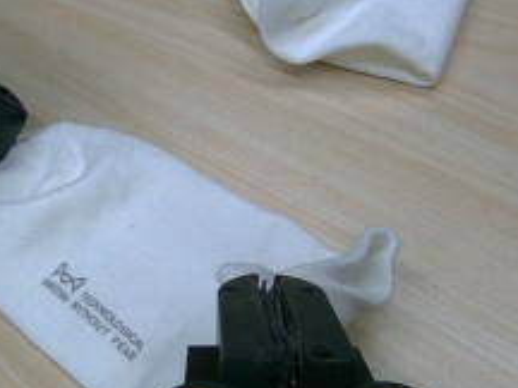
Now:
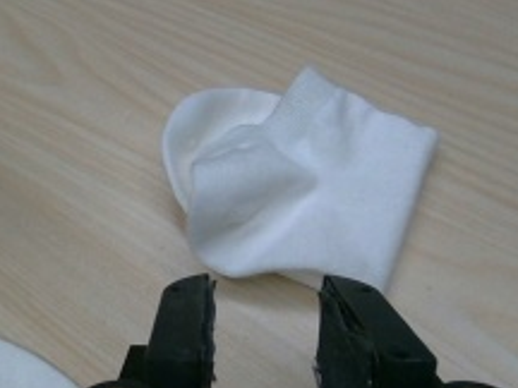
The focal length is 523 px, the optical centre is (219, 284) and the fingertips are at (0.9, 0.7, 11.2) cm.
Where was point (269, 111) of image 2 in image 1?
out of view
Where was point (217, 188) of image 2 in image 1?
out of view
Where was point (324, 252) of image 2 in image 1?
[385, 29]
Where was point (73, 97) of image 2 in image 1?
out of view
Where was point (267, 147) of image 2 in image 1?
out of view
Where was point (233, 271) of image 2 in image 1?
[300, 58]
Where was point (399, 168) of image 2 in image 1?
out of view
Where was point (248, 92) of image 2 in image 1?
out of view
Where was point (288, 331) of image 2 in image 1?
[354, 110]
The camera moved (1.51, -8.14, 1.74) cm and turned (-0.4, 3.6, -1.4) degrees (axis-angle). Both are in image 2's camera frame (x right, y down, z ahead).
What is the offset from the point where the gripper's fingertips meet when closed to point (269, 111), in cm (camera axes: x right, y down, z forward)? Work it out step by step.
Match in image 1: out of view, so can't triangulate
Depth ≈ 21.5 cm
Right of the camera = (x − centre x) × depth ÷ focal length = (269 − 219) × 21.5 ÷ 523 = 2.1 cm
Down from the camera = (y − centre y) × depth ÷ focal length = (111 − 284) × 21.5 ÷ 523 = -7.1 cm
Offset = (right, down, depth) − fingertips = (2.1, -7.1, 21.5) − (0.9, 0.7, 11.2) = (1.2, -7.8, 10.3) cm
Between the fingers? no
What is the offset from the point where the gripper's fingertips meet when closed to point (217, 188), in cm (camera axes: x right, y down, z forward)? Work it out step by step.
Match in image 1: out of view, so can't triangulate
Depth ≈ 17.2 cm
Right of the camera = (x − centre x) × depth ÷ focal length = (217 − 219) × 17.2 ÷ 523 = -0.1 cm
Down from the camera = (y − centre y) × depth ÷ focal length = (188 − 284) × 17.2 ÷ 523 = -3.2 cm
Offset = (right, down, depth) − fingertips = (-0.1, -3.2, 17.2) − (0.9, 0.7, 11.2) = (-1.0, -3.9, 6.0) cm
Between the fingers? no
